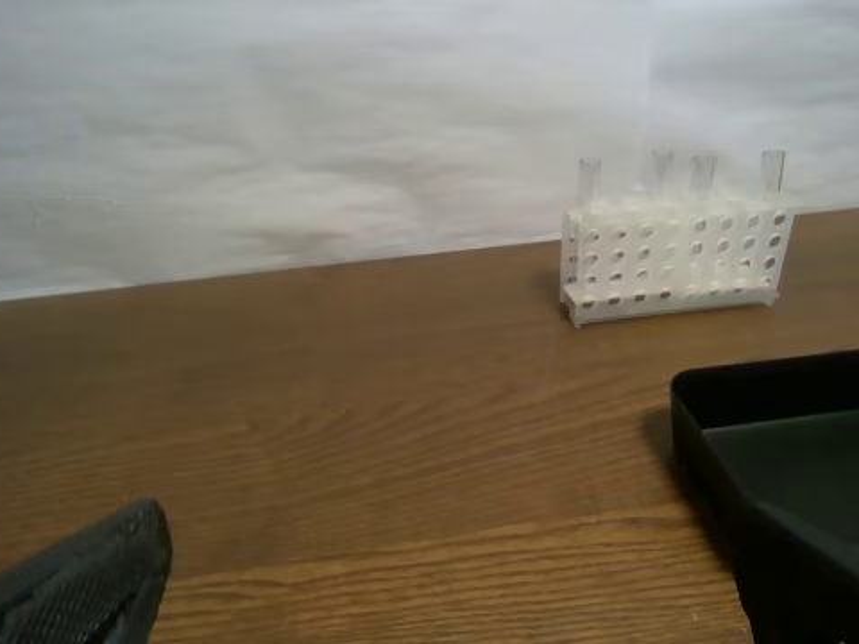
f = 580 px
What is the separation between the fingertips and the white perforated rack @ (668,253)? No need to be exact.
The separation between the fingertips and the white perforated rack measures 17 inches.
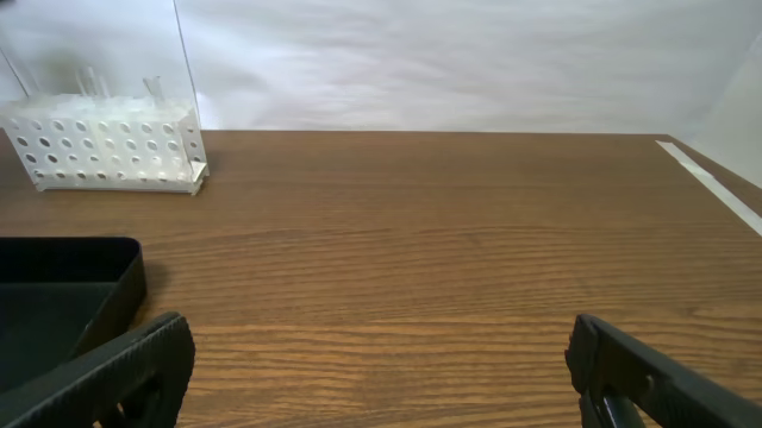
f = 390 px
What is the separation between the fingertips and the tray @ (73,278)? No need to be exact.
The separation between the fingertips and the tray measures 14 inches.
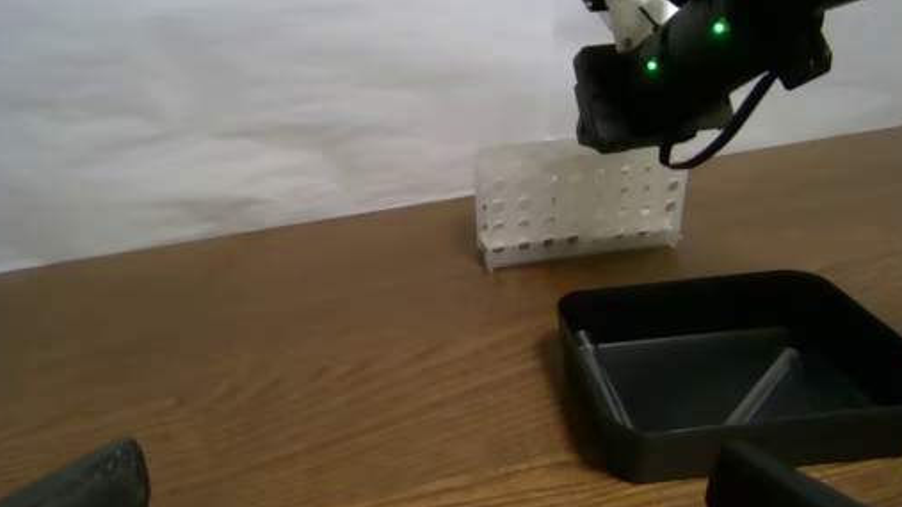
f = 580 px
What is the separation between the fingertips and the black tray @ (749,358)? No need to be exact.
The separation between the fingertips and the black tray measures 14 inches.
